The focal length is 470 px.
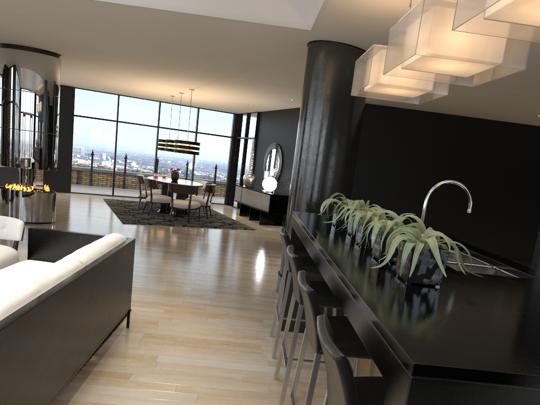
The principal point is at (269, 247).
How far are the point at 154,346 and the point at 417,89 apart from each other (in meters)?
2.61

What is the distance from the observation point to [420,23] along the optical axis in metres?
2.16

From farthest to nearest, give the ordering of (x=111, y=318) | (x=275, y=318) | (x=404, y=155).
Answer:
1. (x=404, y=155)
2. (x=275, y=318)
3. (x=111, y=318)

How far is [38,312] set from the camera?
2.02 meters

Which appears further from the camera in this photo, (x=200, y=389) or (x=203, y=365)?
(x=203, y=365)

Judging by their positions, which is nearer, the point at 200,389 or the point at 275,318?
the point at 200,389

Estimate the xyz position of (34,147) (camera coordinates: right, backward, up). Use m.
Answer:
(-3.74, -7.40, 1.58)

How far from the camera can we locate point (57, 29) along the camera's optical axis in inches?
224

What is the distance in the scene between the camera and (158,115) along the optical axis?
13.0 meters

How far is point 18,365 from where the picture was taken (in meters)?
1.88

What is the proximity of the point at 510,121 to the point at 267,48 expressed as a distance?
18.5 feet

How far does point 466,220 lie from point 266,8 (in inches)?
249

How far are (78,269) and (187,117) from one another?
11.5 metres

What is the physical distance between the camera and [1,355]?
1.73 m

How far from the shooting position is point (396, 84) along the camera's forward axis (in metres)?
3.08

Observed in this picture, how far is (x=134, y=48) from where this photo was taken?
6284 mm

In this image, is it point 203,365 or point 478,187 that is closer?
point 203,365

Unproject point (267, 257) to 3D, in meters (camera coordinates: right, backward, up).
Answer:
(-0.05, -7.30, -0.16)

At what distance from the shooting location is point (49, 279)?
7.42ft

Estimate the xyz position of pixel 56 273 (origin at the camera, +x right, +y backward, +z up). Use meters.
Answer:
(-1.07, -2.34, -0.14)

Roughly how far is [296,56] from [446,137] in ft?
14.4

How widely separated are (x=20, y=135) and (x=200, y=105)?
20.1ft

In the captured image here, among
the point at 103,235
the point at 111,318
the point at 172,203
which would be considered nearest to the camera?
the point at 111,318
